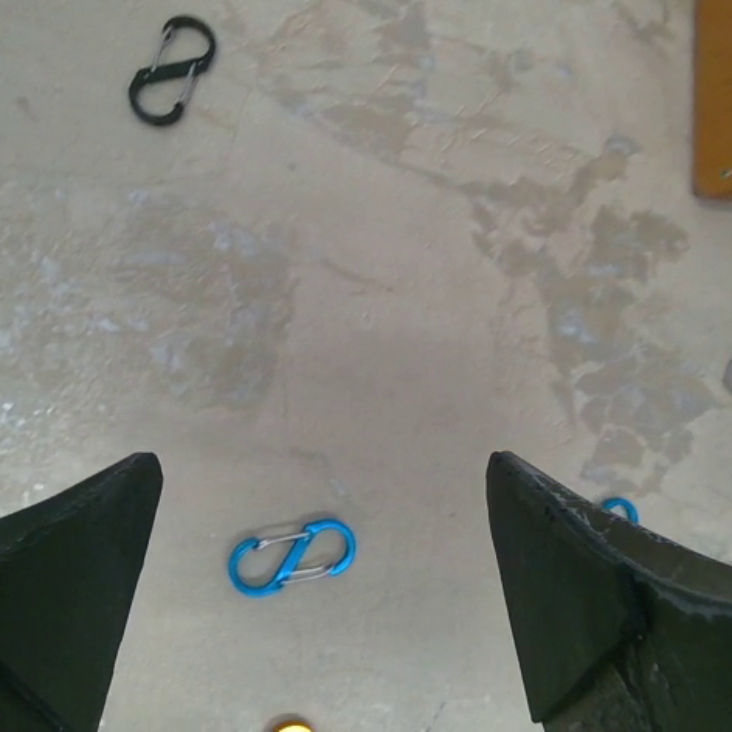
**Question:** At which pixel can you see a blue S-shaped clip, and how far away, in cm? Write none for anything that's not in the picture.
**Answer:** [293, 554], 24.0 cm

